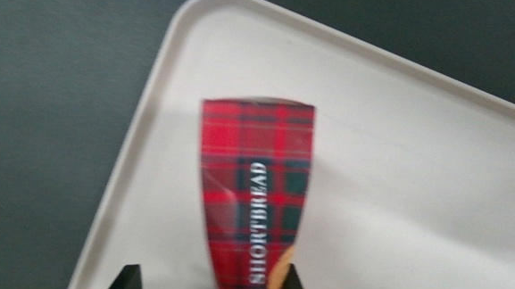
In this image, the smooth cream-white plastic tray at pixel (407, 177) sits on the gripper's right.
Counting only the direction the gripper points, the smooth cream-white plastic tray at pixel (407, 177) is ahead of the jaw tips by 6.7 cm.
